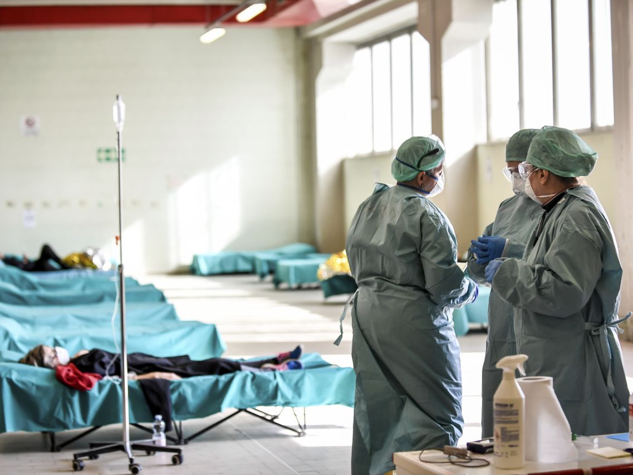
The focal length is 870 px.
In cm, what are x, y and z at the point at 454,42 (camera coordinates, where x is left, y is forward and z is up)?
(-199, 1264, 282)

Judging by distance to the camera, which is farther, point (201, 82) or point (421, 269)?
point (201, 82)

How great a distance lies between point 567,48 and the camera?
1119 cm

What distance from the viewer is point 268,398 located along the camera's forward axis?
528 cm

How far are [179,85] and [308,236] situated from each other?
401 centimetres

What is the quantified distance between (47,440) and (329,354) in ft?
10.9

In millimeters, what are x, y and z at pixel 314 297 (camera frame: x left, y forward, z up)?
(34, 13297, -914)

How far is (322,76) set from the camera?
56.6ft

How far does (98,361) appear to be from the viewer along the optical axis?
5528 mm

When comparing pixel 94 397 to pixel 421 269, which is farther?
pixel 94 397

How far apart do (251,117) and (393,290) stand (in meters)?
14.5

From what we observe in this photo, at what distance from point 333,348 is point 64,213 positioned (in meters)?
9.77

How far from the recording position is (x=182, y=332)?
7.35 metres

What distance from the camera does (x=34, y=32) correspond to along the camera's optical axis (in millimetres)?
16705

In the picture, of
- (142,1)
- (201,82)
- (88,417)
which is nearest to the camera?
(88,417)

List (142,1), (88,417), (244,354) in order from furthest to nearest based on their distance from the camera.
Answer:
(142,1), (244,354), (88,417)

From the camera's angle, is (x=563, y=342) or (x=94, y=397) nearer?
(x=563, y=342)

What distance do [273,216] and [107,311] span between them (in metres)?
9.64

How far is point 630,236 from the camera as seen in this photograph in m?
8.79

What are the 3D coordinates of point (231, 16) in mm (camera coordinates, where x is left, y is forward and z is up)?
(1412, 14485, 3664)

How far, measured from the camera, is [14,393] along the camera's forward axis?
5061 millimetres

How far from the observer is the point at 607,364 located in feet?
9.69

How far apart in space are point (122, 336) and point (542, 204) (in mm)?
2520
